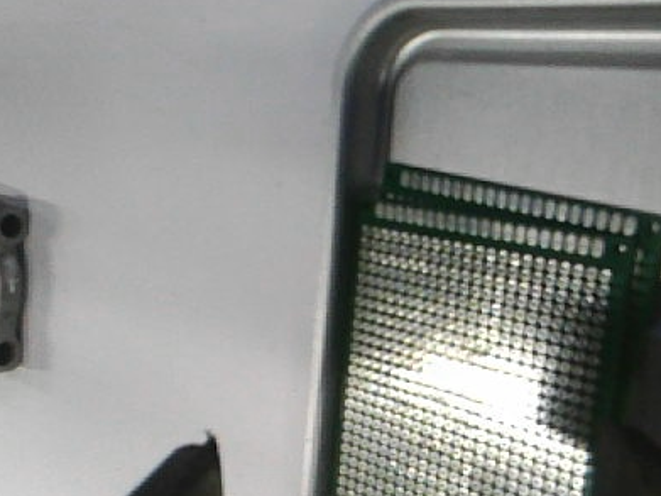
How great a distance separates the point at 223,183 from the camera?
211mm

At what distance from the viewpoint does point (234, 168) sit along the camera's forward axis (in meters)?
0.208

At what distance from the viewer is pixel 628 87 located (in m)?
0.141

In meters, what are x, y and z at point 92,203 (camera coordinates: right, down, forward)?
(-0.068, -0.013, 0.247)

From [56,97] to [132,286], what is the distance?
64 millimetres

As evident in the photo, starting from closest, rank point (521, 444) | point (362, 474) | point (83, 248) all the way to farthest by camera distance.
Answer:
point (521, 444), point (362, 474), point (83, 248)

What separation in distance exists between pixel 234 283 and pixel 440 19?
0.085 m

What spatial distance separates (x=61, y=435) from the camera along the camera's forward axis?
26.2cm

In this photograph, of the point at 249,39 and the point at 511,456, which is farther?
the point at 249,39

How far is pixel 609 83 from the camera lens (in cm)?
14.3

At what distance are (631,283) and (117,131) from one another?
15.2cm

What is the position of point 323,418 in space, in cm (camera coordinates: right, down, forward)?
(-0.1, 3.7, 18.2)

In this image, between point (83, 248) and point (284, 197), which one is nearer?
point (284, 197)

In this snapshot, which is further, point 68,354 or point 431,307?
point 68,354

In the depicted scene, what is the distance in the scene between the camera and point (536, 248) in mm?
152

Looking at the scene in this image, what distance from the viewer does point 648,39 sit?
13.8 centimetres

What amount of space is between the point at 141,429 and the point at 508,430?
119 mm

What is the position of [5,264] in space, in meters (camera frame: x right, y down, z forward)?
(-0.099, 0.005, 0.264)

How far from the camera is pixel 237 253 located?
209 millimetres

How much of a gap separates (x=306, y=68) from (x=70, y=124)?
0.303ft

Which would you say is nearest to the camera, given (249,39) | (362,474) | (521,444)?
(521,444)

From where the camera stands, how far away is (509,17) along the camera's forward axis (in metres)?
0.152

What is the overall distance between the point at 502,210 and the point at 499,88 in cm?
2.3
